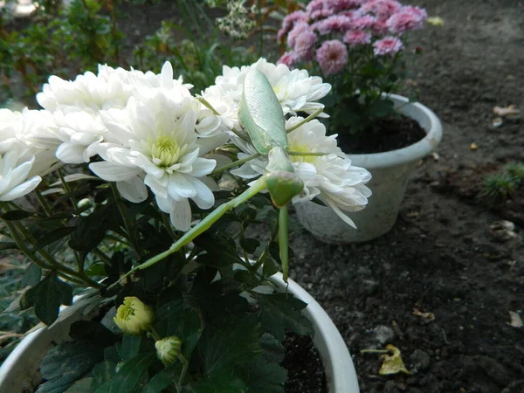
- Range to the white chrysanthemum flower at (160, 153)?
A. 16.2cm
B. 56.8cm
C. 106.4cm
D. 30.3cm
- D.
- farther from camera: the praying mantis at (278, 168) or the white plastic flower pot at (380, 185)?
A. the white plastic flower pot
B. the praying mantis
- A.
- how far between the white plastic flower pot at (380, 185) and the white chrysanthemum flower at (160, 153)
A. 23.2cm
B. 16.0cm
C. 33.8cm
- C.
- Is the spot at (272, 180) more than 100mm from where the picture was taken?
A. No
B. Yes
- B.
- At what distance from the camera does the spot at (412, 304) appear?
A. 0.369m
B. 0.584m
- B.
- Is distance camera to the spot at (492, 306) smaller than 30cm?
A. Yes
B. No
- B.
